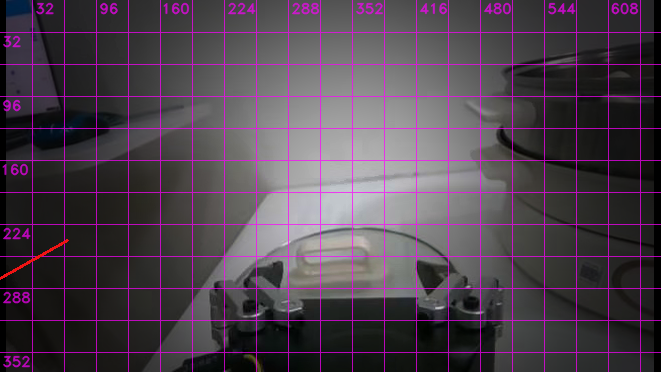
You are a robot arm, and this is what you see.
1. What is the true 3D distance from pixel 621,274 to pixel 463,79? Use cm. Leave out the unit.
44.4
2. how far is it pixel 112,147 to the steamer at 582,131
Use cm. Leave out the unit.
44.5
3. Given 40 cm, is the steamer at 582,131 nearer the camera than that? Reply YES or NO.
YES
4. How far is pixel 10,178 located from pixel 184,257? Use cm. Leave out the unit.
56.8
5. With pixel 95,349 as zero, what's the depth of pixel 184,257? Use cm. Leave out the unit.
-18.0
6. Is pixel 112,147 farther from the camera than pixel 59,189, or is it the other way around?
pixel 59,189
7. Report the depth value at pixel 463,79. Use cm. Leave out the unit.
61.8
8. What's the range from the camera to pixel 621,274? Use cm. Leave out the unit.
26.9
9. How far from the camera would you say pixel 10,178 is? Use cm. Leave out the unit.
31.7
